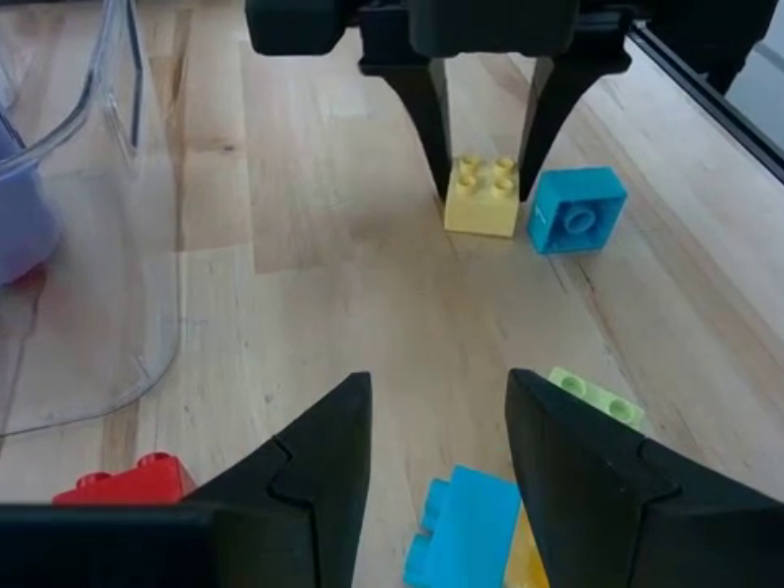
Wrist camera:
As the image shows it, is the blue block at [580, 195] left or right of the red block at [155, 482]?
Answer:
right
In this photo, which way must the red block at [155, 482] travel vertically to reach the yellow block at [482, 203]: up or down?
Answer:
up
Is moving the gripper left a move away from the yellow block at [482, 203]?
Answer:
Yes
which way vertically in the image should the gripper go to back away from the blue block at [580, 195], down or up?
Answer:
down
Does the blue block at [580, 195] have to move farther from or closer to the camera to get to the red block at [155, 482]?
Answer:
closer
